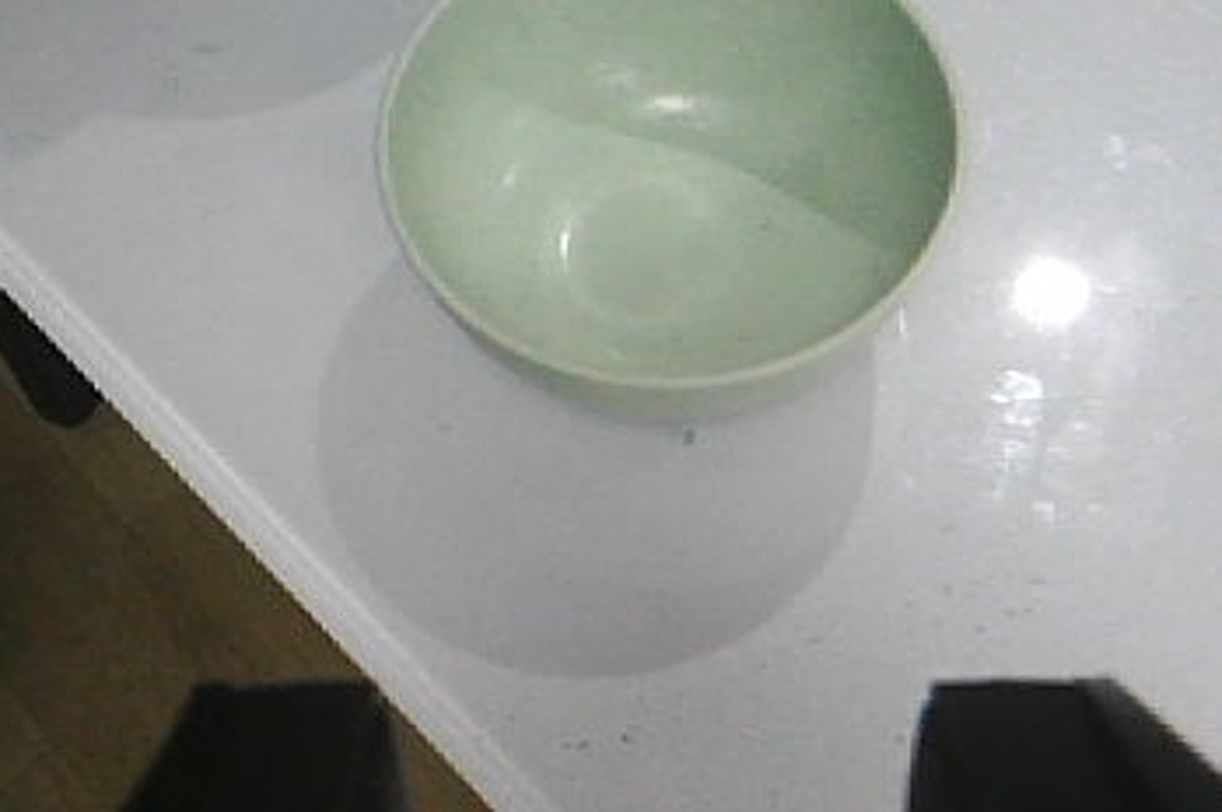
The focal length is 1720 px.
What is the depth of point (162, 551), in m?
1.250
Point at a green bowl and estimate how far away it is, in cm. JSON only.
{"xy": [670, 145], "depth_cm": 46.1}
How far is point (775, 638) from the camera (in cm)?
39.2
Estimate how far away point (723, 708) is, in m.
0.384
